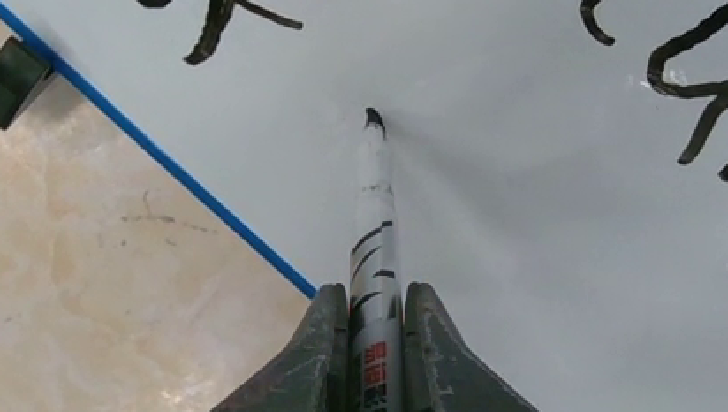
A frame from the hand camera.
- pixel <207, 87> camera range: 21 cm
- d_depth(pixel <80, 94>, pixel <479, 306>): 5 cm
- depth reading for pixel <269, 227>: 24 cm
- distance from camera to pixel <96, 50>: 22 cm
